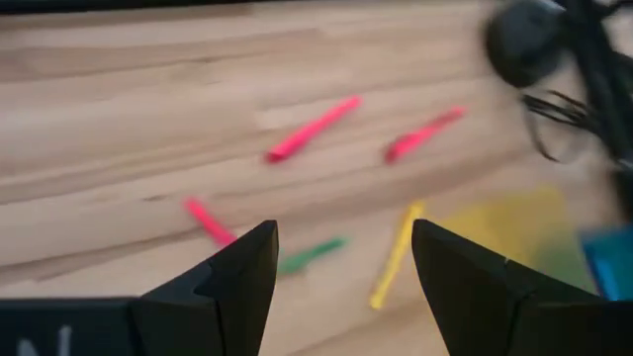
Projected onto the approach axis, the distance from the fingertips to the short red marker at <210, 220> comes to 192 millimetres.
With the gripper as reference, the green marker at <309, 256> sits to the left.
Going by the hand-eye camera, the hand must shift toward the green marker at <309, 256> down.
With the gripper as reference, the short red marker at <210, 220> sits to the left.
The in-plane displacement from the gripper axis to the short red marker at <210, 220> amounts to 120 millimetres to the left and 91 millimetres down.
